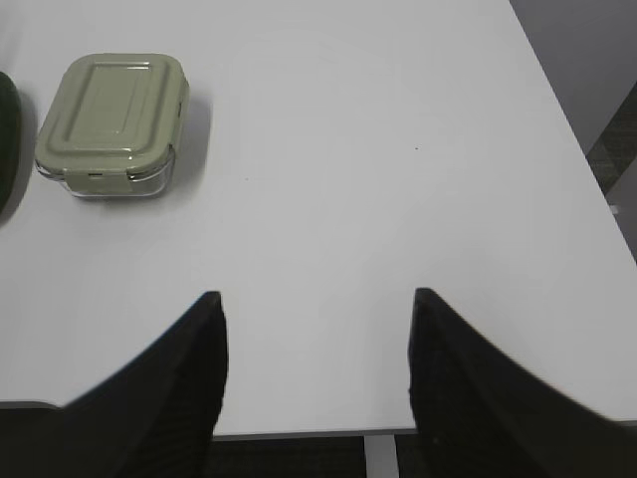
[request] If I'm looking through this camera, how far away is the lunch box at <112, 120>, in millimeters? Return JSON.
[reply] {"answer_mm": 385}
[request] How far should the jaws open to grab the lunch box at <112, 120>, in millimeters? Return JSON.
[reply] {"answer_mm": 101}
